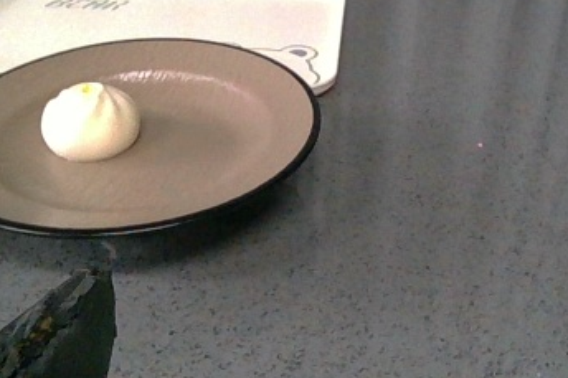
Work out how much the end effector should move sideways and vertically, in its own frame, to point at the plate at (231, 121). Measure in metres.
left: 0.063, down: 0.135
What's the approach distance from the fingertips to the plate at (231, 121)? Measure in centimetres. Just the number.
30.1
